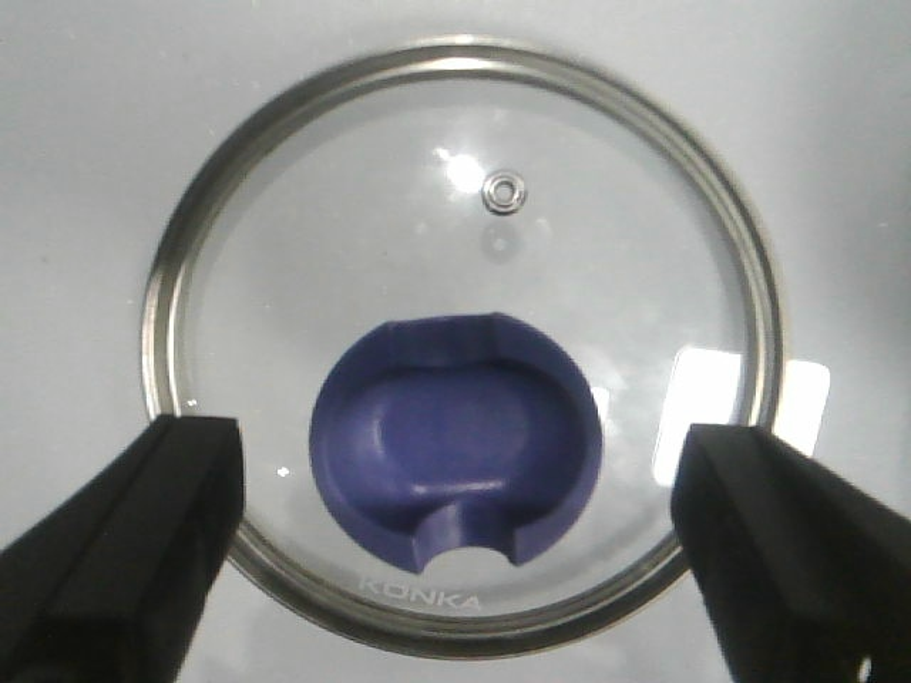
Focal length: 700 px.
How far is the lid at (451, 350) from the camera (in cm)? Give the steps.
Real size ~ 16.9 cm
Edge pixels: (298, 610), (612, 80)
Apparent size = sqrt((612 - 298)**2 + (610 - 80)**2) = 616 px
Distance from the camera = focal length * real size / apparent size = 700 * 16.9 / 616 = 19.2 cm
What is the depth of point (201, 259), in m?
0.190
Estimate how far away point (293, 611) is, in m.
0.205
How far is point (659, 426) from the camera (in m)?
0.198
